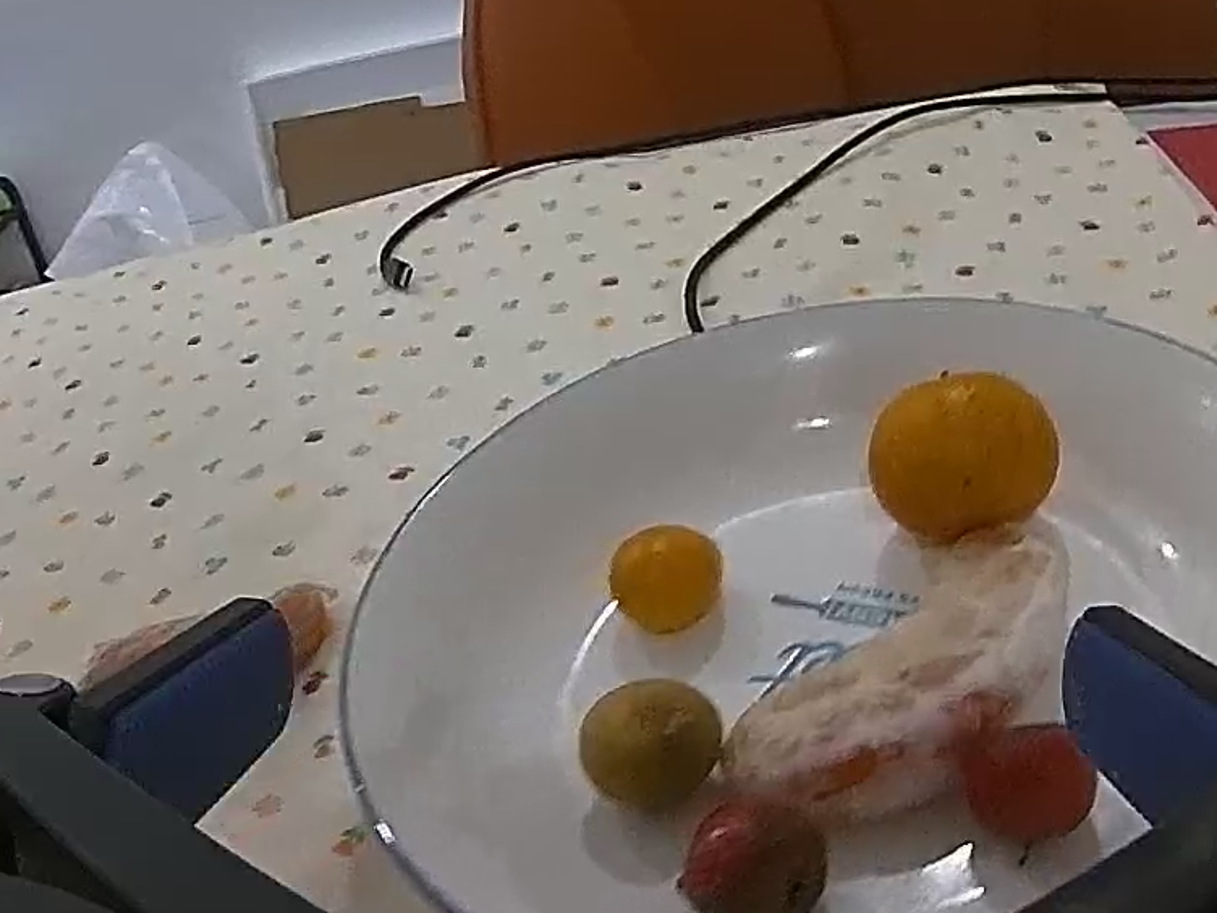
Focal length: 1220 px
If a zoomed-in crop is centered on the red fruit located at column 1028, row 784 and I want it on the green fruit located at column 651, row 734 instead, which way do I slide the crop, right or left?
left
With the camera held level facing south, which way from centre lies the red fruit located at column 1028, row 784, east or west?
west
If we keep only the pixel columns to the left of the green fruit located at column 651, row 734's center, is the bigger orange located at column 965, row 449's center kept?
no
